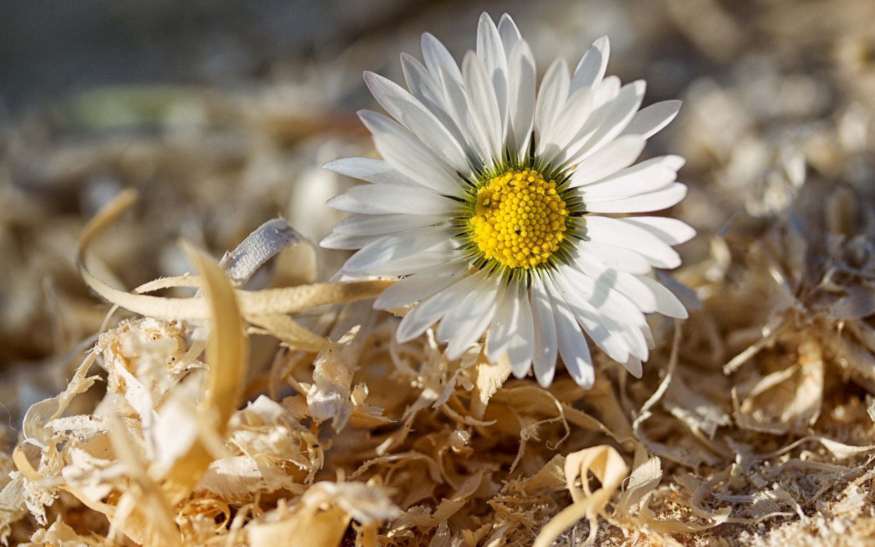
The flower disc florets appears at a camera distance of 6.4 centimeters.
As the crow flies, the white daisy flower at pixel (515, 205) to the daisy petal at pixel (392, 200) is 0.9 centimeters.
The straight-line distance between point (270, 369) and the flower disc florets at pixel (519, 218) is 2.3 centimeters.
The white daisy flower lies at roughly 6.4 centimeters from the camera.
